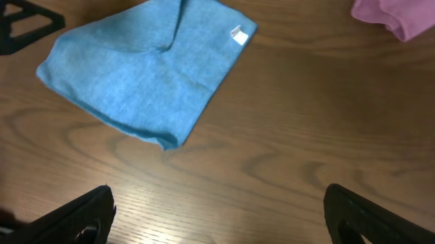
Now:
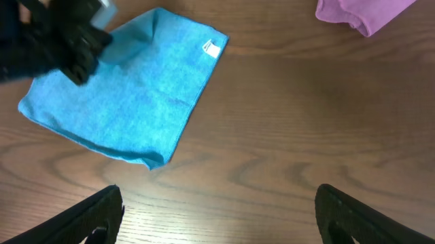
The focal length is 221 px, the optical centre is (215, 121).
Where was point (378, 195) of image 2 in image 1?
[390, 204]
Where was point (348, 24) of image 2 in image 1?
[384, 25]
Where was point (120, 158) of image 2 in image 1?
[134, 135]
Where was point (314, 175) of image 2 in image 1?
[327, 176]
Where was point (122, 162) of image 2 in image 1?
[136, 139]
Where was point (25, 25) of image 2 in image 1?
out of view
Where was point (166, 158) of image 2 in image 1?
[180, 141]
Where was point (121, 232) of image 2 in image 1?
[127, 208]
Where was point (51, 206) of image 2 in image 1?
[61, 174]
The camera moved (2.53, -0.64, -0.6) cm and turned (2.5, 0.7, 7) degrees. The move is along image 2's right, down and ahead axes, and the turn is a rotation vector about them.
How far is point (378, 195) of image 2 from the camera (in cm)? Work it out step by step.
Match in image 1: (390, 204)
Lens distortion: small
Without the rotation = (390, 204) rotated by (-2.5, -0.7, -7) degrees = (398, 192)
Shift in x = 398 - 378 = 20 px
Pixels from centre = 398 - 215 = 183 px
Depth = (focal length · move right - pixels from centre · move ahead) / shift = (221 · 2.53 - 183 · (-0.6)) / 20 = (559.13 - (-109.8)) / 20 = 668.93 / 20 = 33.4 cm
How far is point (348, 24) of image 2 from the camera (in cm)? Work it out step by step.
Match in image 1: (384, 25)
Lens distortion: small
Without the rotation = (384, 25) rotated by (-2.5, -0.7, -7) degrees = (365, 18)
Shift in x = 365 - 348 = 17 px
Pixels from centre = 365 - 215 = 150 px
Depth = (focal length · move right - pixels from centre · move ahead) / shift = (221 · 2.53 - 150 · (-0.6)) / 17 = (559.13 - (-90)) / 17 = 649.13 / 17 = 38.2 cm
